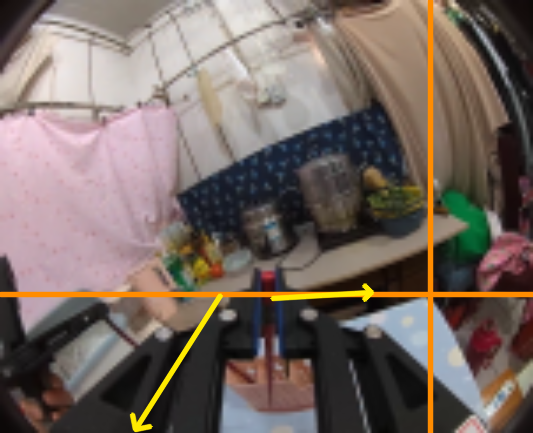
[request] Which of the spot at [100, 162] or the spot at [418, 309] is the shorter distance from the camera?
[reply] spot at [418, 309]
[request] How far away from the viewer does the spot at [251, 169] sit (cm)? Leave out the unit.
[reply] 118.9
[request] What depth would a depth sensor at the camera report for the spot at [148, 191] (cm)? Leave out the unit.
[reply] 107.2
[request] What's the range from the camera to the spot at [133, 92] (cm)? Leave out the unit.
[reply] 112.3
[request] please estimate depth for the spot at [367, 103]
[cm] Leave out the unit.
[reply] 95.4
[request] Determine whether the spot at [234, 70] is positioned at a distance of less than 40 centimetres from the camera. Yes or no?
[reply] no
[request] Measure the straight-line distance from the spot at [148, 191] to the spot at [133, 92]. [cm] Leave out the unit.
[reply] 92.1
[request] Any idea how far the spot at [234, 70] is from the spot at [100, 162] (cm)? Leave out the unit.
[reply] 87.3
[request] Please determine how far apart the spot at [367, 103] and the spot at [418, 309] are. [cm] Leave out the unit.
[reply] 109.4
